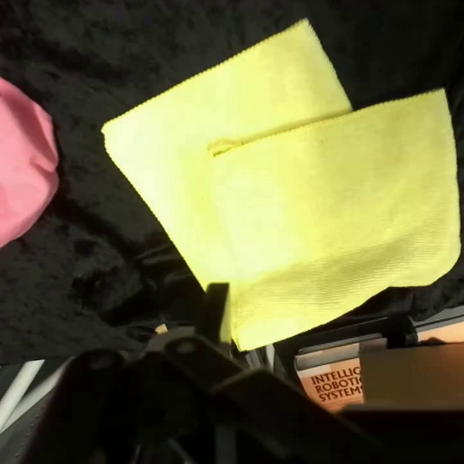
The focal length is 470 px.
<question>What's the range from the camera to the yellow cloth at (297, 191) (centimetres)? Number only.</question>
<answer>31.5</answer>
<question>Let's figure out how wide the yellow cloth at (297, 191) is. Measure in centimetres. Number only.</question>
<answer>20.3</answer>
